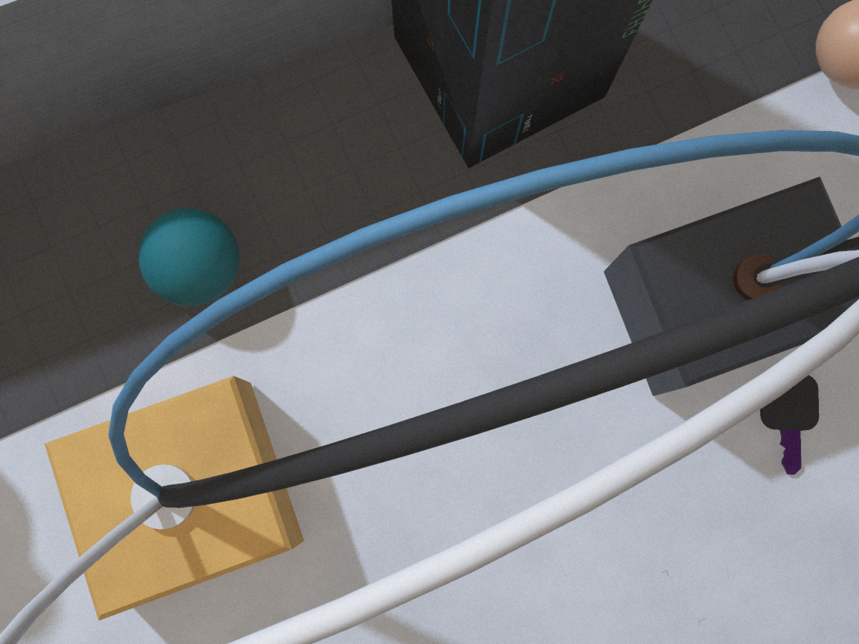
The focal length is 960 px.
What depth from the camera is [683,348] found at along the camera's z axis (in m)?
0.212

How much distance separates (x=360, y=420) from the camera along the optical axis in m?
0.430

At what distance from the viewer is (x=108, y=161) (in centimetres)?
44.5

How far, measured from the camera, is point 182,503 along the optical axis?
33.6 centimetres

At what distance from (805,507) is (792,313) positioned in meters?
0.242

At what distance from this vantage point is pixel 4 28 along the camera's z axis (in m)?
0.342

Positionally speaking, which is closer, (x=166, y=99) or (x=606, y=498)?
(x=606, y=498)

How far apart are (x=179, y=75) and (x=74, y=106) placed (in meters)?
0.047

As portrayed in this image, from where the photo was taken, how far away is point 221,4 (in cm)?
38.0

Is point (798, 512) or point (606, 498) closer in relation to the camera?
point (606, 498)

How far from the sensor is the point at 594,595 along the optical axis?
0.419 metres

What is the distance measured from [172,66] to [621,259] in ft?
0.687

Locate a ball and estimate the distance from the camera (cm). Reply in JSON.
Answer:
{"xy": [188, 257], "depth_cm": 39.6}

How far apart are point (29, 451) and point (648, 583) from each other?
281 mm

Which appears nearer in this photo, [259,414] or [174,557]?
[174,557]

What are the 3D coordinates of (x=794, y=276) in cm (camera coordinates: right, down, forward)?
(13.6, -1.7, 35.6)

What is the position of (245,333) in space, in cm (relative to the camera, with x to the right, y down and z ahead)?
(-8.3, 0.5, 43.5)

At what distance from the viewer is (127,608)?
0.378 m
